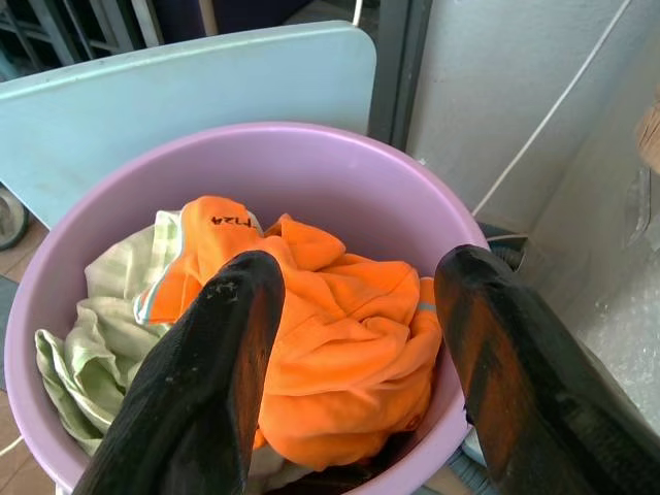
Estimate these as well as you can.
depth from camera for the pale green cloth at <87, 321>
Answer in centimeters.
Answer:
About 28.9 centimeters.
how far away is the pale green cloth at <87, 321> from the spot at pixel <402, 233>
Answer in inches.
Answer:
About 10.3 inches.
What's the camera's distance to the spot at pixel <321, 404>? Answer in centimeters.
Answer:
About 24.5 centimeters.
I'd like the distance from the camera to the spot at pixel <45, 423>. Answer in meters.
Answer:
About 0.226 meters.
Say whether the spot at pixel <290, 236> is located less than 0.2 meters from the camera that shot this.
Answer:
No.
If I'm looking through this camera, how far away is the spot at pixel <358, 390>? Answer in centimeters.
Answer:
About 25.5 centimeters.
